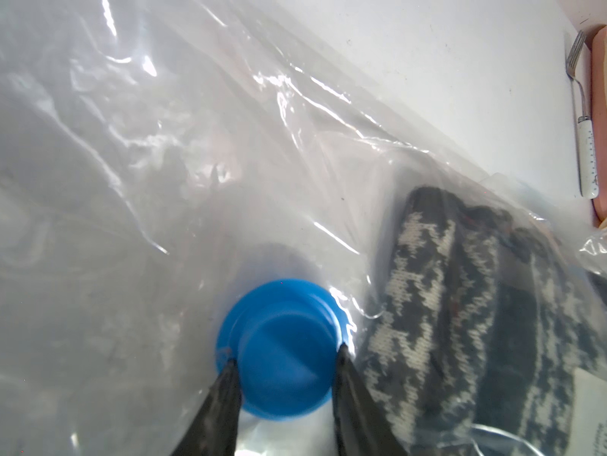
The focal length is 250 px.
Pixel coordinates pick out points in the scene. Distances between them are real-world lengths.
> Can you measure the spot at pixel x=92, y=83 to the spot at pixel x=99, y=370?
0.088 metres
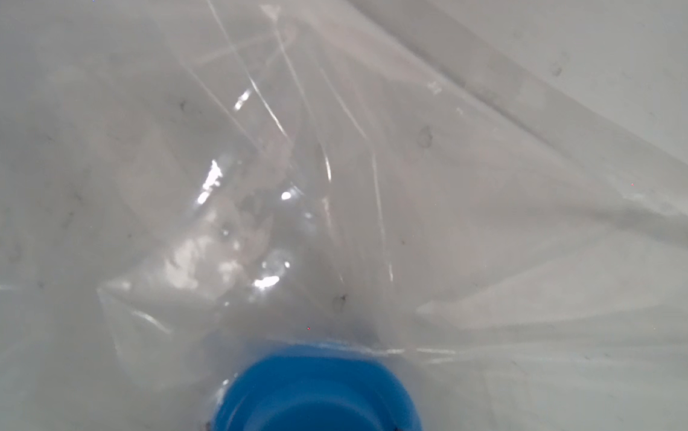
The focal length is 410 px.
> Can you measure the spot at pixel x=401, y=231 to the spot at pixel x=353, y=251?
0.014 metres
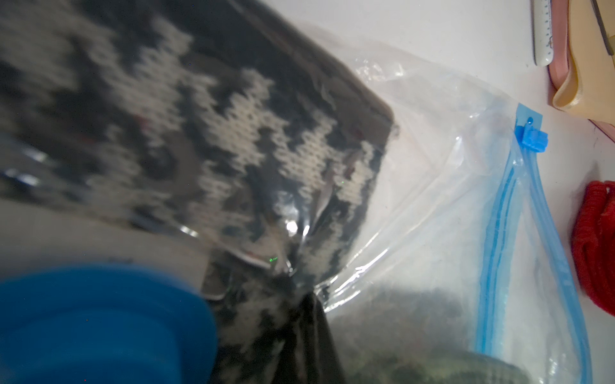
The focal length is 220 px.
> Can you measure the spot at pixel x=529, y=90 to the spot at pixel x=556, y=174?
0.095 metres
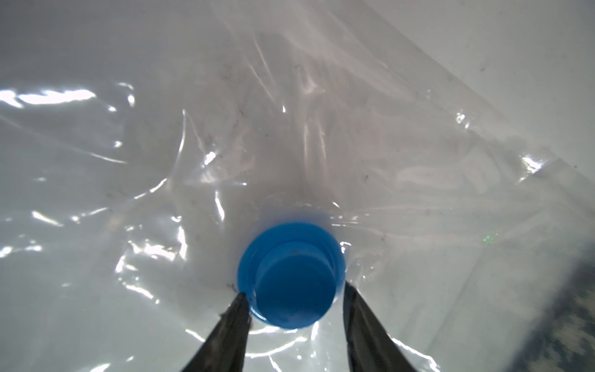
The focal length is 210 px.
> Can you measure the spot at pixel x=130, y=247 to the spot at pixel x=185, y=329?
0.046 metres
